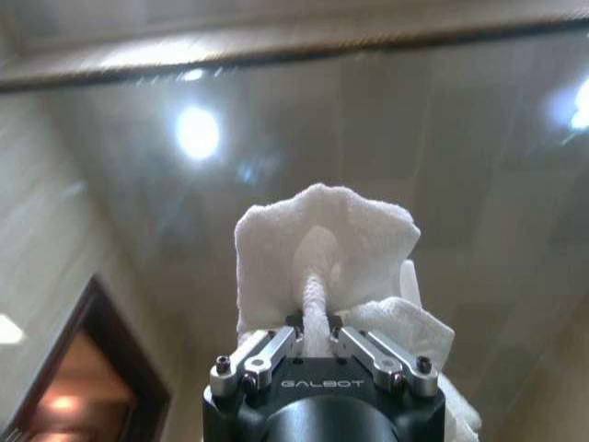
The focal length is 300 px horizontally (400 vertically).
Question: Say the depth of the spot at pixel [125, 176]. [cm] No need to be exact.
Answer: Approximately 114 cm

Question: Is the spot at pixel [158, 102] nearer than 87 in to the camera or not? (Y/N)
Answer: Y

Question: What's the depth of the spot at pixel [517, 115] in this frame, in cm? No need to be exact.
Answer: Approximately 94 cm

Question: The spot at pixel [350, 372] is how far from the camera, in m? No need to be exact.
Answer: Approximately 0.13 m

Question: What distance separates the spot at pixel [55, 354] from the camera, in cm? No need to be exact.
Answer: Approximately 98 cm

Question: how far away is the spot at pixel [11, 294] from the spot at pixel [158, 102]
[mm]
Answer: Approximately 609 mm

